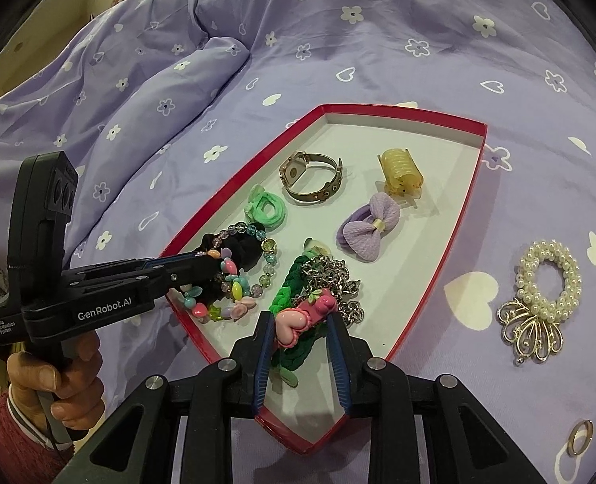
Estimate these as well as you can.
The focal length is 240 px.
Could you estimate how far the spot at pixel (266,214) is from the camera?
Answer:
22.2 centimeters
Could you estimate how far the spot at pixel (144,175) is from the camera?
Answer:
43.7 centimeters
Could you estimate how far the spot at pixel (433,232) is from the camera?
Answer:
15.3 centimeters
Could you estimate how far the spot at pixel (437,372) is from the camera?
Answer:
9.7 centimeters
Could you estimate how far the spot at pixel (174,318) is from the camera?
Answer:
18.1 centimeters
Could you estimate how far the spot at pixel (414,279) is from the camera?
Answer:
13.8 centimeters
